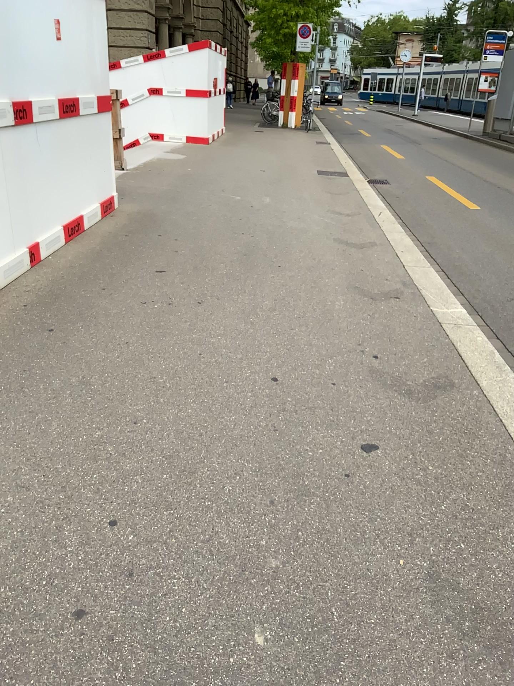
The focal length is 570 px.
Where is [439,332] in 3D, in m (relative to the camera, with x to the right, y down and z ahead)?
(1.14, -0.05, 3.60)

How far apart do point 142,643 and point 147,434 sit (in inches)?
38.2

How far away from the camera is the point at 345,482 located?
85.5 inches

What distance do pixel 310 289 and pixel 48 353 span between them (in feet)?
6.31

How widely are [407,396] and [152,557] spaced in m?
1.54

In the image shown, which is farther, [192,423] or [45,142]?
[45,142]

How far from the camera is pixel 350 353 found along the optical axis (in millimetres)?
3211

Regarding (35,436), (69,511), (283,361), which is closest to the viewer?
(69,511)

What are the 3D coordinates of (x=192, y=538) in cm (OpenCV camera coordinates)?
(-21, 64, 184)

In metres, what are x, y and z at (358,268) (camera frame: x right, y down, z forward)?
(0.82, -0.59, 4.63)

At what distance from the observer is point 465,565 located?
6.00ft

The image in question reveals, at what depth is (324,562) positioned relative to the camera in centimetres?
179

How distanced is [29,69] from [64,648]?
3876 millimetres

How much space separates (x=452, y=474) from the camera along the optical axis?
89.6 inches

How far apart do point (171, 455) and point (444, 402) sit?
1.38 meters

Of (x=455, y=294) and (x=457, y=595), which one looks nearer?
(x=457, y=595)

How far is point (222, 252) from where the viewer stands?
4762mm

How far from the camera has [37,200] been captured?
165 inches

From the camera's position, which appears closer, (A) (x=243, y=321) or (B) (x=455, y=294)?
(A) (x=243, y=321)

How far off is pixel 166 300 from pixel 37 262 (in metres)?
1.14

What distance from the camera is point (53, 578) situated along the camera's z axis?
165cm

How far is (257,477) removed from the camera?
7.09ft

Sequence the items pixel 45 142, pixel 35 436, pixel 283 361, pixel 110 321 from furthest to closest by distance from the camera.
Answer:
pixel 45 142, pixel 110 321, pixel 283 361, pixel 35 436
